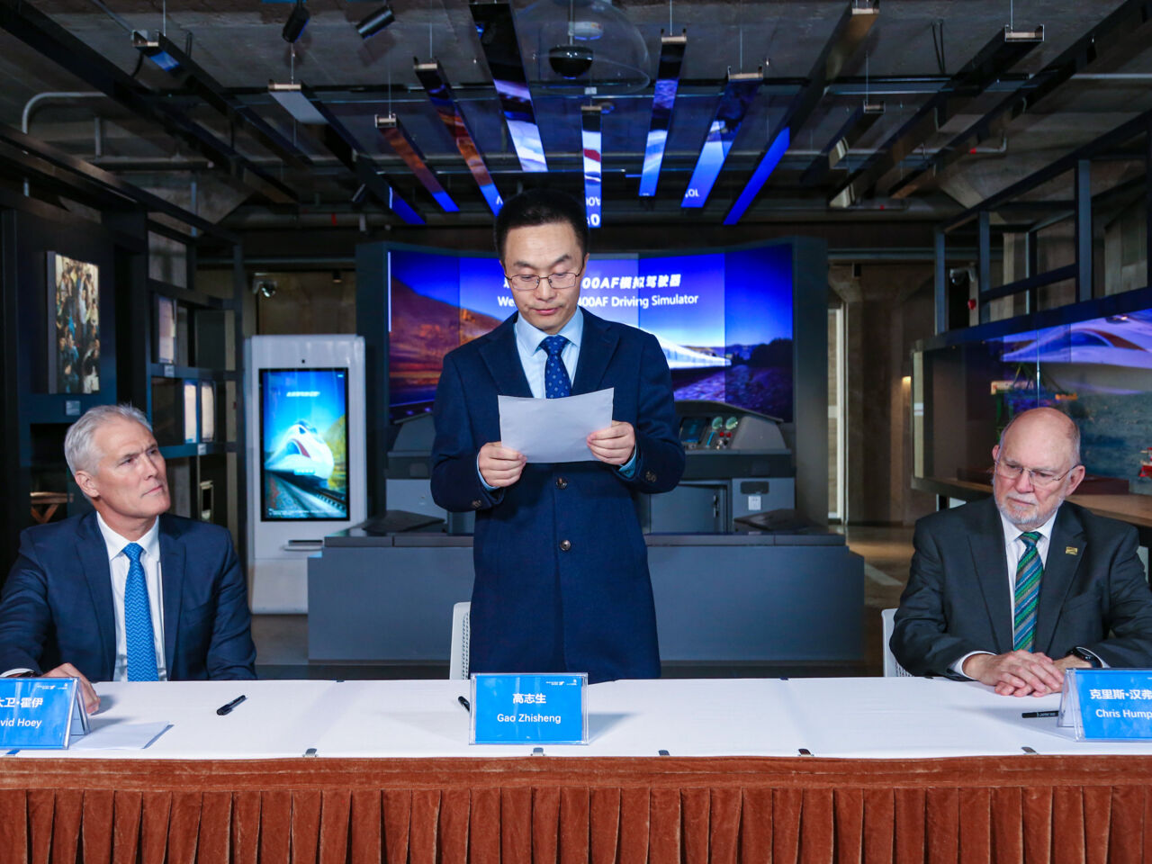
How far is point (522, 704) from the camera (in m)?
1.489
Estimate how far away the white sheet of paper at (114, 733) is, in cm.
154.8
